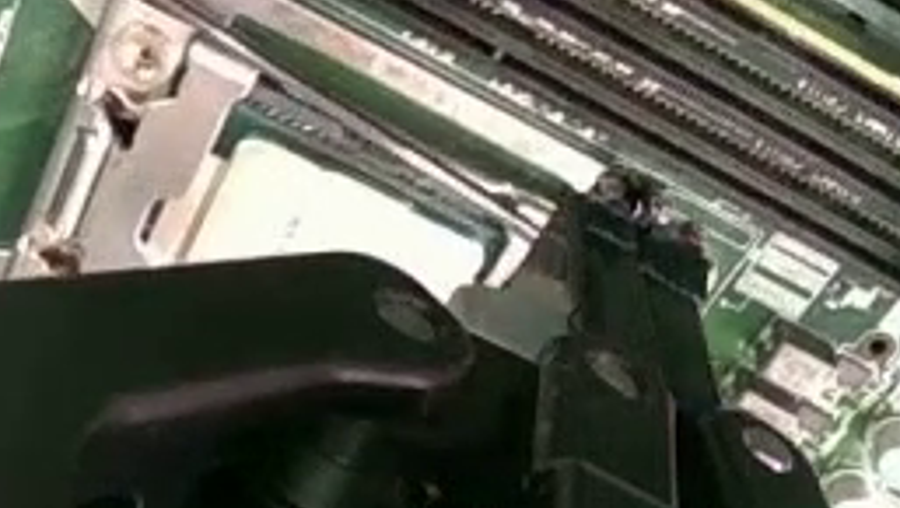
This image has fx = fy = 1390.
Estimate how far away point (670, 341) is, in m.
0.140
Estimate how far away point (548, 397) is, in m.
0.114
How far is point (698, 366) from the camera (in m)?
0.138
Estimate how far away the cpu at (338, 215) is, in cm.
19.6
